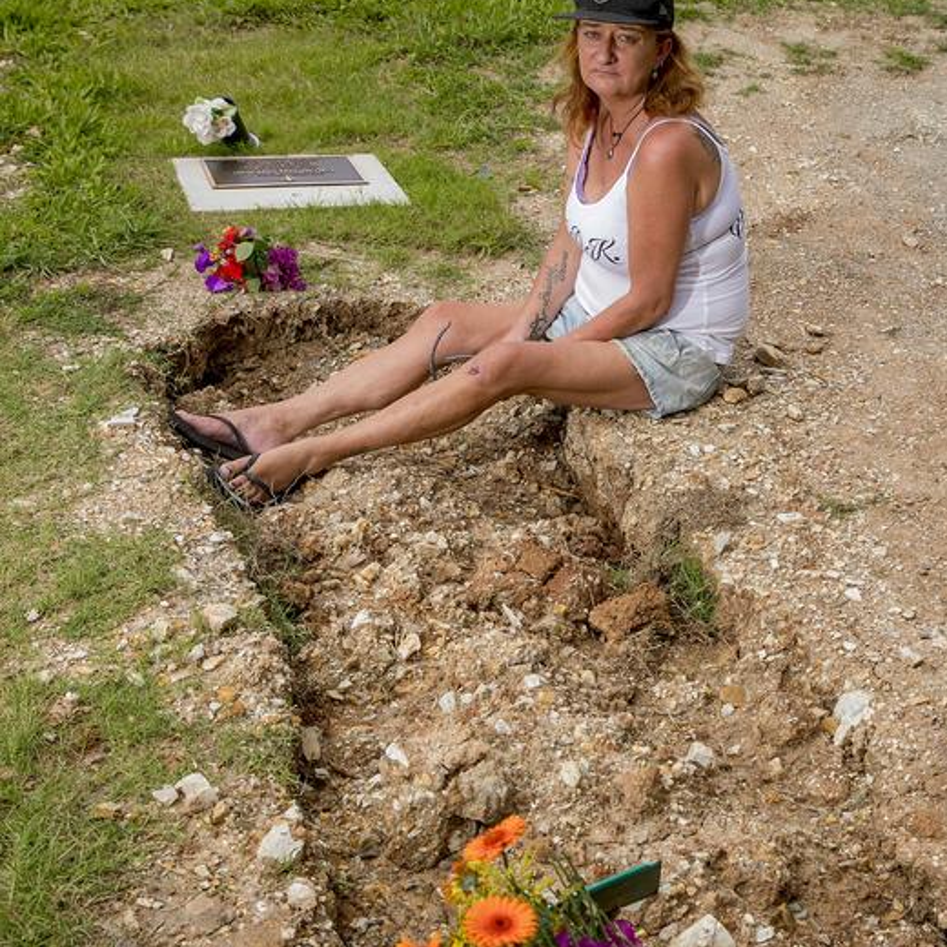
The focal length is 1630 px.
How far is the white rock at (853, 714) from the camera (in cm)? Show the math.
Edge pixels: (844, 692), (843, 744)
True size ≈ 11.8 cm
Apparent size = √((844 − 843)² + (744 − 692)²) = 52 px
Distance = focal length × true size / apparent size = 1630 × 11.8 / 52 = 369.9 cm
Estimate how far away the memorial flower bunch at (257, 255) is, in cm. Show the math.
Edge pixels: (193, 260), (299, 258)
True size ≈ 34.8 cm
Apparent size = √((299 − 193)² + (260 − 258)²) = 106 px
Distance = focal length × true size / apparent size = 1630 × 34.8 / 106 = 535.1 cm
